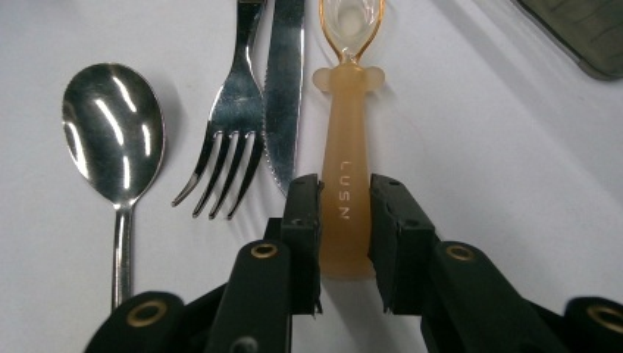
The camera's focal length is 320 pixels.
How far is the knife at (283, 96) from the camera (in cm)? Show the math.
Actual span: about 1.4 cm
Edge pixels: (264, 95), (299, 97)
Apparent span = sqrt((299 - 264)^2 + (97 - 95)^2) = 35 px
Depth = focal length * actual span / apparent span = 320 * 1.4 / 35 = 12.8 cm
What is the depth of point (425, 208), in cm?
11.2
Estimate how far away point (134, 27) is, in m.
0.150
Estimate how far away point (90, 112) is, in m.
0.113
